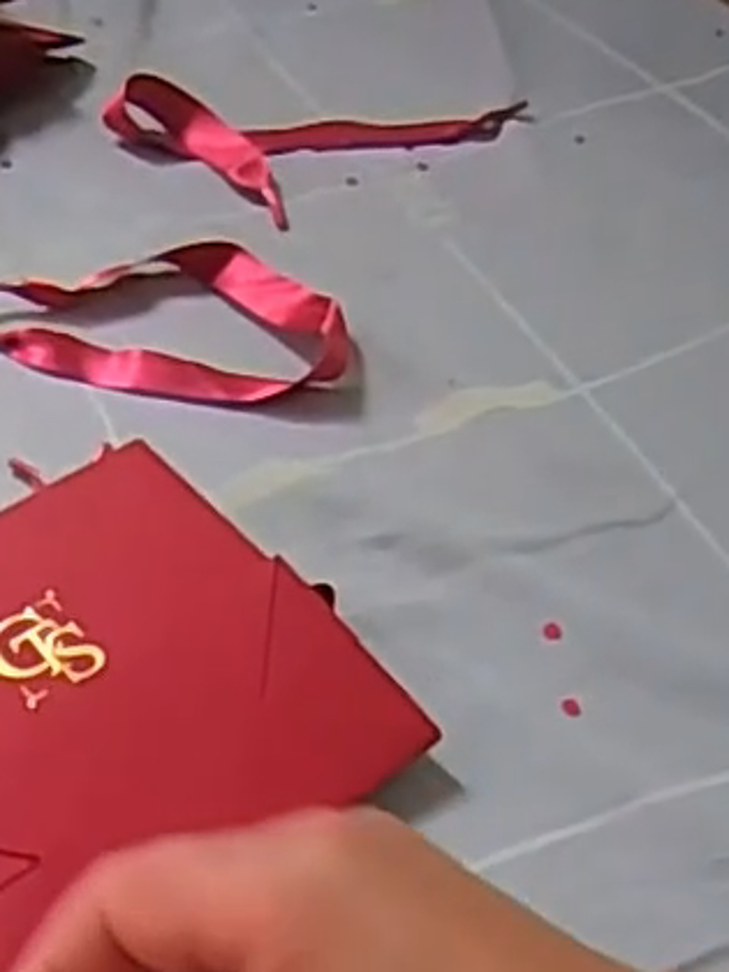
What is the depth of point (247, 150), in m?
0.614
